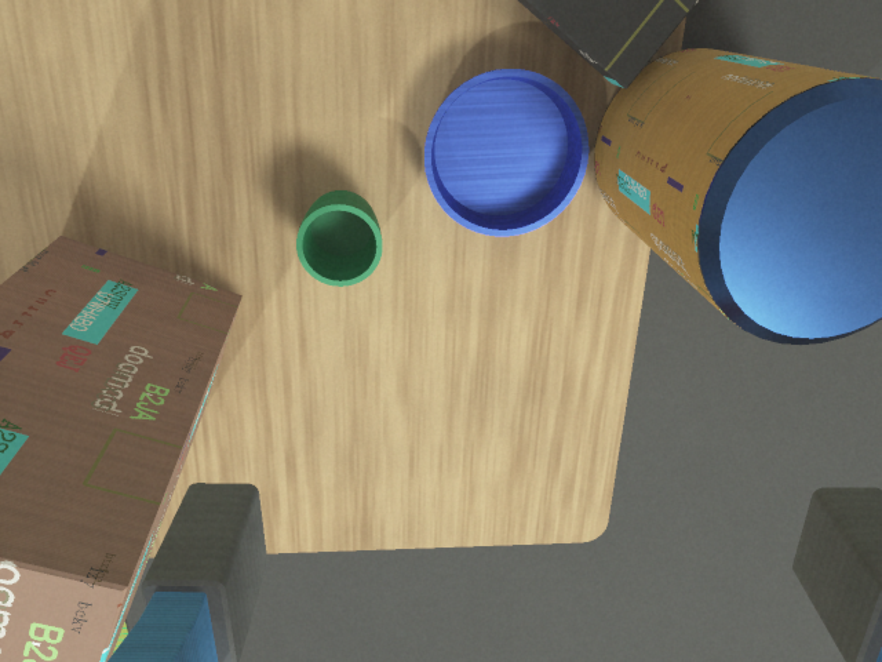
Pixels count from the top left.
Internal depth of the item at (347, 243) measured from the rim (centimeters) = 2.5
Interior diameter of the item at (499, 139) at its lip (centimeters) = 5.6
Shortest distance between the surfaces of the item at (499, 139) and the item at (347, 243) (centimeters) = 2.3
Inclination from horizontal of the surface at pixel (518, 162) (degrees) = 0
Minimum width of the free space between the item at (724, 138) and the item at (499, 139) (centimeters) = 0.6
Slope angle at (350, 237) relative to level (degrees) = 0
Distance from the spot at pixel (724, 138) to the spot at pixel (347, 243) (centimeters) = 15.1
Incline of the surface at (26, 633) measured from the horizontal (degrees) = 0
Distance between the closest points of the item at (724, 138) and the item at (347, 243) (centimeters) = 8.6
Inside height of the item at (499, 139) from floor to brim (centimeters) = 1.2
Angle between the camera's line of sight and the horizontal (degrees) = 65
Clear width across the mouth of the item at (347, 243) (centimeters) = 2.7
